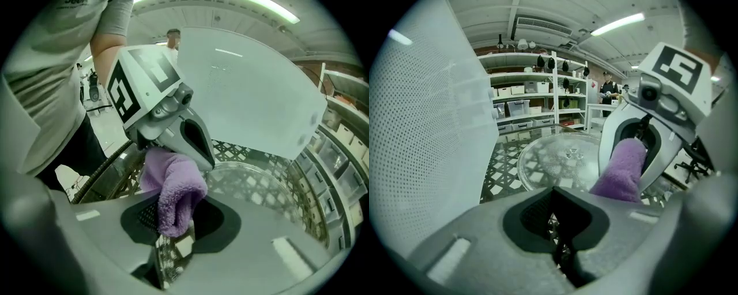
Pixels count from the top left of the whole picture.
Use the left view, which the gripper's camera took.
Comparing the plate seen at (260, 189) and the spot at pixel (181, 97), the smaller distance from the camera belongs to the spot at pixel (181, 97).
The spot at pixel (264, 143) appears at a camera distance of 188 mm.
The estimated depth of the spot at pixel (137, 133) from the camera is 90 mm.
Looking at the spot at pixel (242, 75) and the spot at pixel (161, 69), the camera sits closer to the spot at pixel (161, 69).
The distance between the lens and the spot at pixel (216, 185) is 153 mm.
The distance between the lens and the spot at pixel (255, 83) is 119 mm.
